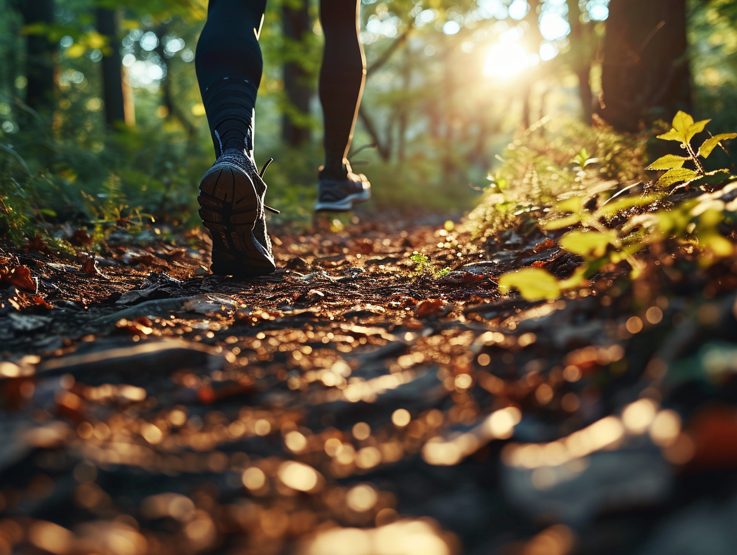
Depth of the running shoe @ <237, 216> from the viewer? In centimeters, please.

The depth is 101.4 cm.

